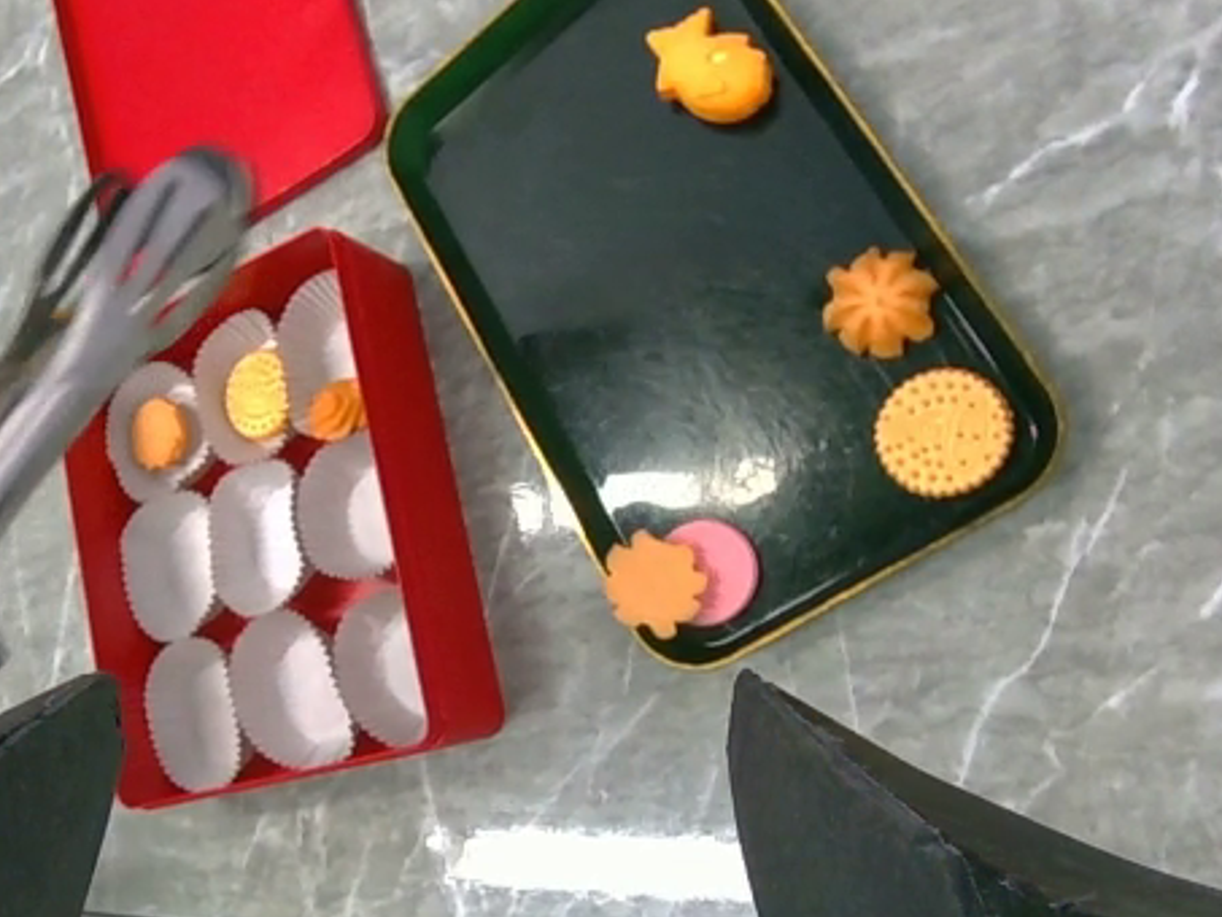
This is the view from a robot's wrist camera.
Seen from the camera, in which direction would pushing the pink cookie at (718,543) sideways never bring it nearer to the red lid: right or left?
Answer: right
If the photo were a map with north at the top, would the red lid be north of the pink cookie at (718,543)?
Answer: yes
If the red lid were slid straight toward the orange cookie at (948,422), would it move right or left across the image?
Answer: right
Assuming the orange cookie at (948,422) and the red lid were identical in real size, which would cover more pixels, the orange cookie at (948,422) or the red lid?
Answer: the orange cookie
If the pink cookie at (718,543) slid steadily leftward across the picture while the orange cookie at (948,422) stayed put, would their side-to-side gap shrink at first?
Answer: no
